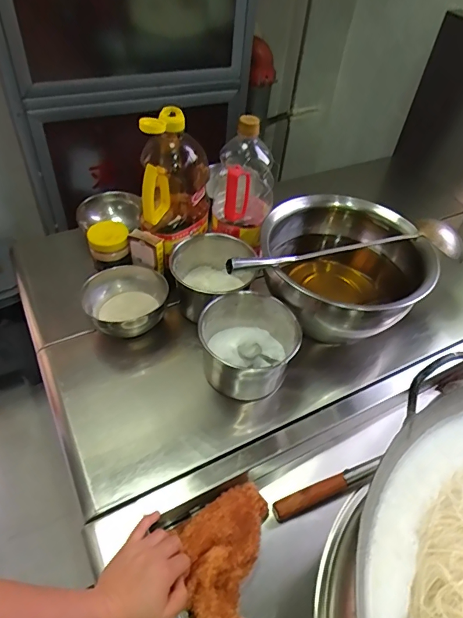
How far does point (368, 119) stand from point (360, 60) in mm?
181

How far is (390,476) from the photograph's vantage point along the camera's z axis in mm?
445

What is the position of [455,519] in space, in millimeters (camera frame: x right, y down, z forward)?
(227, 214, 429)

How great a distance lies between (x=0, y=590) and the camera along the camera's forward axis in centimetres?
36.4

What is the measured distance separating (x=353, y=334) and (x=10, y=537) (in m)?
1.11

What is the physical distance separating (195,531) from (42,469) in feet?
2.97

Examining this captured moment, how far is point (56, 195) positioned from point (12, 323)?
39.4 cm

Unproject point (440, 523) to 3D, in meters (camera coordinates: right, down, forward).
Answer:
(0.211, 0.216, 0.427)

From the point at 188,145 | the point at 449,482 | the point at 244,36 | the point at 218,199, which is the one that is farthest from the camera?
the point at 244,36

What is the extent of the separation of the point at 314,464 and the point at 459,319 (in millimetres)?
421

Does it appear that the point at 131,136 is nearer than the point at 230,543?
No

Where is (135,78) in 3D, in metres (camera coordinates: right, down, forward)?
(-0.251, -0.603, 1.106)

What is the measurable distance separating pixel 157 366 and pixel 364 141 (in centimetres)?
114.6

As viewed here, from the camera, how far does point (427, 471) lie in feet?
1.50

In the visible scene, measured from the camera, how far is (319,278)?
79.9cm

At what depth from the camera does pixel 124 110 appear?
3.745 ft

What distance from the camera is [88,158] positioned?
46.65 inches

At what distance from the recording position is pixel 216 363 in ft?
2.21

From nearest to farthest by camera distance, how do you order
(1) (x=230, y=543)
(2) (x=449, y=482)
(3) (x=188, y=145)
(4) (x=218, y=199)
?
(2) (x=449, y=482) < (1) (x=230, y=543) < (3) (x=188, y=145) < (4) (x=218, y=199)

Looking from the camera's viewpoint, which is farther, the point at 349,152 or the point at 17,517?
the point at 349,152

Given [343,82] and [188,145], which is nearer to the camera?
[188,145]

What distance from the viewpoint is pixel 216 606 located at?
19.31 inches

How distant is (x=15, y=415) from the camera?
131.6cm
